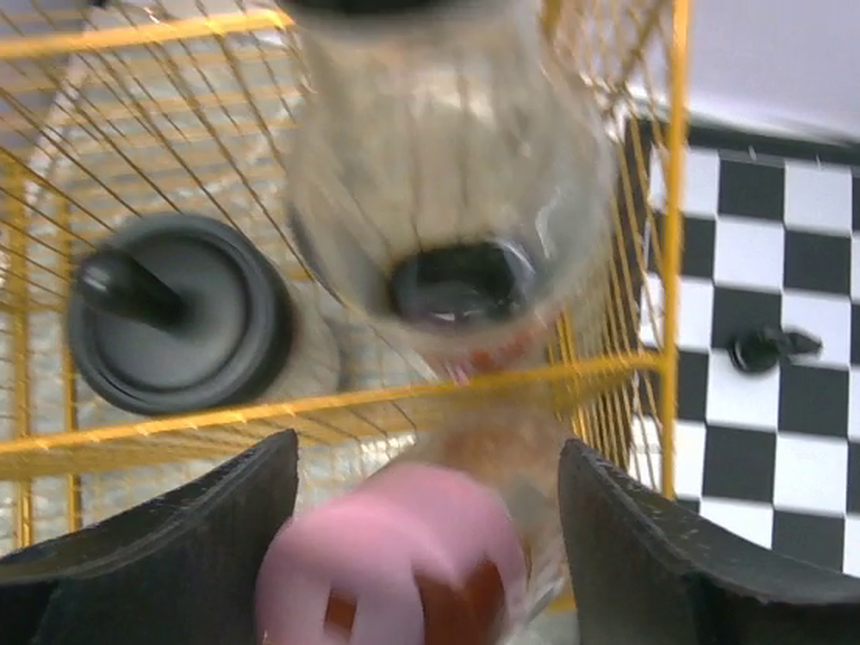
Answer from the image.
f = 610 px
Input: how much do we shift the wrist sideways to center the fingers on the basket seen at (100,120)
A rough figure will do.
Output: left by 192 millimetres
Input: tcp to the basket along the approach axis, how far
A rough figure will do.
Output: 238 millimetres
